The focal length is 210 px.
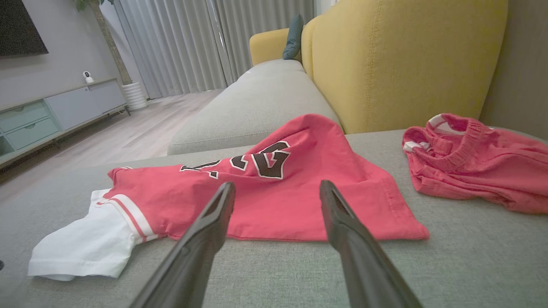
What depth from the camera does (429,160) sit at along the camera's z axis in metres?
0.248

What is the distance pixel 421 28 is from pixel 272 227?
1.624 feet

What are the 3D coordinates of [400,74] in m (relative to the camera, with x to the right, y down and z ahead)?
(0.279, -0.214, 0.456)

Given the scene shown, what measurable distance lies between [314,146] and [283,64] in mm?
1988

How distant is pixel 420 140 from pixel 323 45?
863mm

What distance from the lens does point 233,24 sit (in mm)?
3227

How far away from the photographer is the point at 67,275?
8.07 inches

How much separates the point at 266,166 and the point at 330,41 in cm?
72.6

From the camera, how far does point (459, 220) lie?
198mm

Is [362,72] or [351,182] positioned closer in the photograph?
[351,182]

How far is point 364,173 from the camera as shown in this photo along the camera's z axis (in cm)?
26.4

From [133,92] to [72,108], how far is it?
109.4cm

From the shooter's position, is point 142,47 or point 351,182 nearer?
point 351,182

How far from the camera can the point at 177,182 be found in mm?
257

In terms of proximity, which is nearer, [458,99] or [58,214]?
[58,214]

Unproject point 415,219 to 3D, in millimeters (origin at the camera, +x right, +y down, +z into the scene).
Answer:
(135, 46, 199)

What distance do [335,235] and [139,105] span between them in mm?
3819

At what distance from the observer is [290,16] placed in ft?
10.328

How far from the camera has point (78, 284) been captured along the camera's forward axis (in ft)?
0.667

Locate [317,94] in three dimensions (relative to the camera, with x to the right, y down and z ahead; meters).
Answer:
(0.176, -0.310, 0.847)

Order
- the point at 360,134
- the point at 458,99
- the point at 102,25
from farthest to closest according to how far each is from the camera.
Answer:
the point at 102,25, the point at 458,99, the point at 360,134

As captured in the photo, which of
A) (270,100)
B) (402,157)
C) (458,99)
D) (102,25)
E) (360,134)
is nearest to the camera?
(402,157)

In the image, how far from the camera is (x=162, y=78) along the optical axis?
367.7 cm
